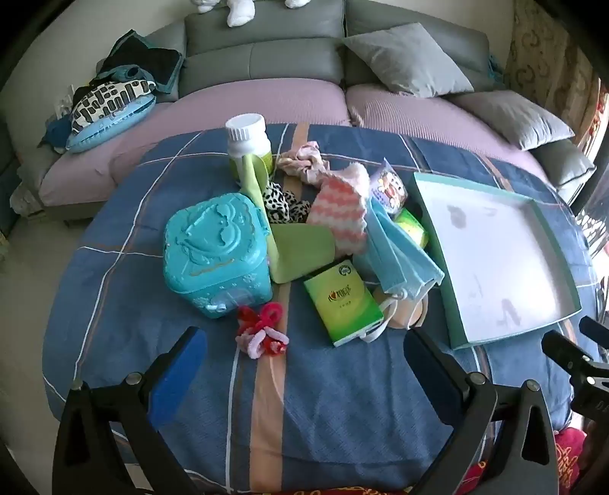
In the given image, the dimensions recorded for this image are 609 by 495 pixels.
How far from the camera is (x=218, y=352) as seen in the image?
17.9cm

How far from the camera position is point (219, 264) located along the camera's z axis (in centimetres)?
14.0

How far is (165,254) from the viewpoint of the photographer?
0.144 metres

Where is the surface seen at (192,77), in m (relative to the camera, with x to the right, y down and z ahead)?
(-0.512, -0.857, 0.740)

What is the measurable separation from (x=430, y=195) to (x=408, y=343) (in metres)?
0.264

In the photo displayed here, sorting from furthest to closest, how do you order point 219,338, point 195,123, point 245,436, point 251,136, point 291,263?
point 195,123
point 251,136
point 291,263
point 219,338
point 245,436

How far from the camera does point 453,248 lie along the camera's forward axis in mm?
237

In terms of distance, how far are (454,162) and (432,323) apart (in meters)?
0.338

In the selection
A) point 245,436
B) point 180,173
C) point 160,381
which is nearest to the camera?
point 160,381

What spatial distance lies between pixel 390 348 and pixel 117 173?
844mm

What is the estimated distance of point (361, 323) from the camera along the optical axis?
0.174 meters

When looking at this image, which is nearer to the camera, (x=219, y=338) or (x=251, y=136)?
(x=219, y=338)

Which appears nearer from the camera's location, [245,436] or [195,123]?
[245,436]

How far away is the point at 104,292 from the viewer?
0.203m

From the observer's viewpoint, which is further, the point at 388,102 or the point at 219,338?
the point at 388,102

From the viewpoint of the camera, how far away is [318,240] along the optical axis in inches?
8.03

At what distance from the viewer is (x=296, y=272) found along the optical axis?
212mm

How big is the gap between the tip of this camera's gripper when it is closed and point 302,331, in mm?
65

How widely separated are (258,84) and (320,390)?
929 mm

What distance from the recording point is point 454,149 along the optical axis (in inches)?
15.18

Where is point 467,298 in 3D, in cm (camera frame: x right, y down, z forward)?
(17.5, 3.9, 20.1)

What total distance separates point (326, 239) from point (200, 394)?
17.1 cm

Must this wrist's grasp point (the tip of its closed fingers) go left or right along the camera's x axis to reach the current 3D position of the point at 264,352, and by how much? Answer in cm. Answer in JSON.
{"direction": "left", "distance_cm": 3.1}

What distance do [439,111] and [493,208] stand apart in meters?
0.455

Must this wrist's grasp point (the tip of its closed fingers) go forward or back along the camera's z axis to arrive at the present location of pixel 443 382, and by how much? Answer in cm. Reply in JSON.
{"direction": "back", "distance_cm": 6.5}

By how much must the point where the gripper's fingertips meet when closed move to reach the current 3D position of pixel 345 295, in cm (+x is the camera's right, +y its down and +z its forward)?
(3.5, -0.7, 5.6)

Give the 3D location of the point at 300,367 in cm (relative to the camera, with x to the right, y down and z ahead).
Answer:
(-0.2, 8.4, 17.3)
